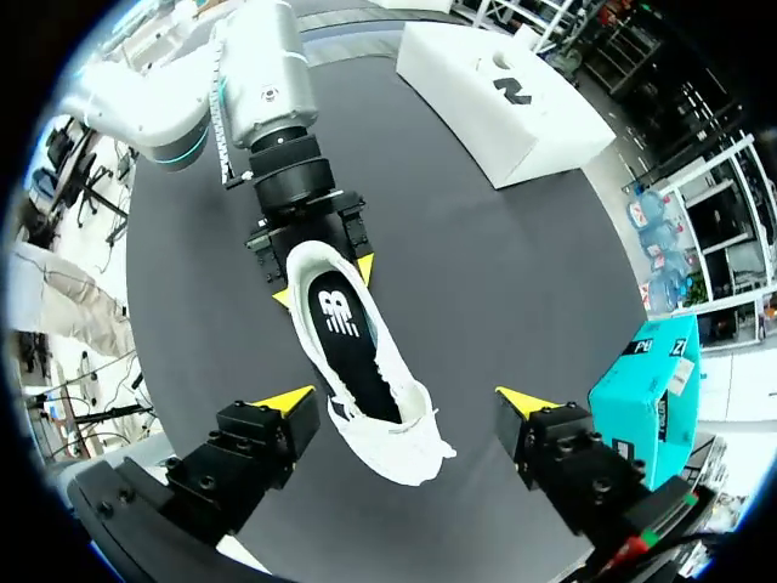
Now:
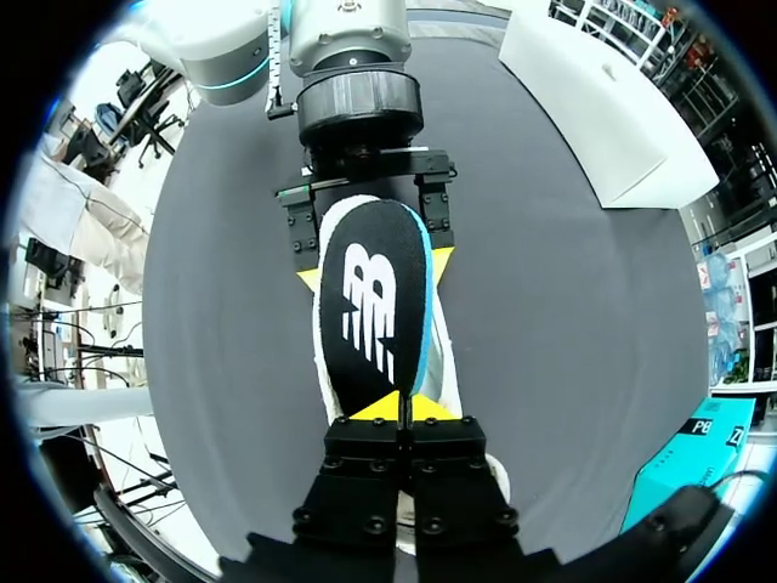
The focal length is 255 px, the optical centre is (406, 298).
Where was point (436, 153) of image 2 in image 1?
[348, 194]
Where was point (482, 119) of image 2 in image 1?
[384, 140]
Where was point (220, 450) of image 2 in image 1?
hidden
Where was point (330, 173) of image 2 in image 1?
[280, 222]
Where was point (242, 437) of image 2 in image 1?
hidden
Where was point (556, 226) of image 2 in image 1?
[455, 215]
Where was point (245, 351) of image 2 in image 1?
[245, 368]
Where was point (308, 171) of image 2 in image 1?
[264, 223]
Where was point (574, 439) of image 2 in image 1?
[512, 372]
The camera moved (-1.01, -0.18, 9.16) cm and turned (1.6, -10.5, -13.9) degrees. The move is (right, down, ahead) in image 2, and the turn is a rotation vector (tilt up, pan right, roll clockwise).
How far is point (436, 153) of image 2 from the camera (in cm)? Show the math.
In image 1: (348, 194)
Lens distortion: too large to triangulate
Estimated depth ≈ 16.0 cm
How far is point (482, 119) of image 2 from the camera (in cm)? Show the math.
In image 1: (384, 140)
Lens distortion: too large to triangulate
Estimated depth ≈ 27.2 cm
